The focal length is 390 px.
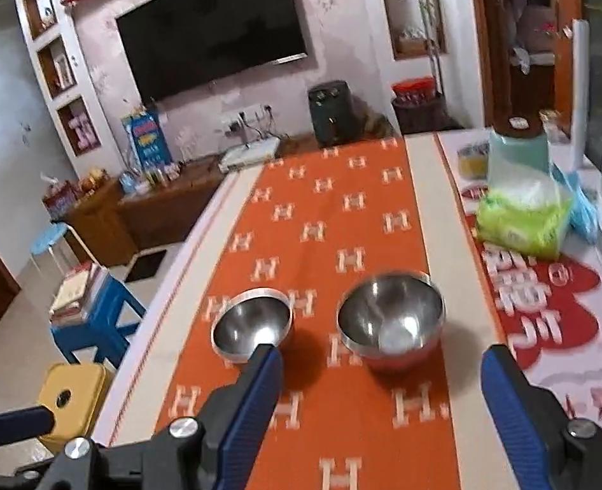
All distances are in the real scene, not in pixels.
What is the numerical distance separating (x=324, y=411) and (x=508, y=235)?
34.5 cm

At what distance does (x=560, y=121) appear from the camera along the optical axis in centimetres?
70.4

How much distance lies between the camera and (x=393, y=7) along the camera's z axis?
1.681 m

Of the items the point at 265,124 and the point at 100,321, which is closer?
the point at 100,321

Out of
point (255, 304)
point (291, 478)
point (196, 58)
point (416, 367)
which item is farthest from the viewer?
point (196, 58)

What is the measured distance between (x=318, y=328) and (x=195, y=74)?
6.641ft

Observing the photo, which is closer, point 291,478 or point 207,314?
point 291,478

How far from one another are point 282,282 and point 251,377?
511mm

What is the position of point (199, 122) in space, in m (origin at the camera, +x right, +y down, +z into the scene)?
(-0.659, -0.755, 2.308)

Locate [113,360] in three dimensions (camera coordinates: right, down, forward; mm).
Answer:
(-706, 407, 1272)

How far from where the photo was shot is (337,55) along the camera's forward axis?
76.40 inches

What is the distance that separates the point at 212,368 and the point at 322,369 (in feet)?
0.522

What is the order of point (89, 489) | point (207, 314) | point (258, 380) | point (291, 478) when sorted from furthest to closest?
point (207, 314) → point (291, 478) → point (258, 380) → point (89, 489)

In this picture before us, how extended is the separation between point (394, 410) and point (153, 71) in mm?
2335

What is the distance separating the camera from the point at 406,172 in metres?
0.775

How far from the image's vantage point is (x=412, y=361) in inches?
15.33

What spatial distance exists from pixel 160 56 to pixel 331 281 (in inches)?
81.67

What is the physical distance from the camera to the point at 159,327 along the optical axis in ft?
2.025

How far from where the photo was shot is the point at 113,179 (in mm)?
2415

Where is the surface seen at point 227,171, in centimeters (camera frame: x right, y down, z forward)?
(-40.8, -39.5, 207.5)

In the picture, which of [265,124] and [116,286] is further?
[265,124]

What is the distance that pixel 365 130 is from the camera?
78.39 inches

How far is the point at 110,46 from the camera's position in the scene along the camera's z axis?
205.0 cm
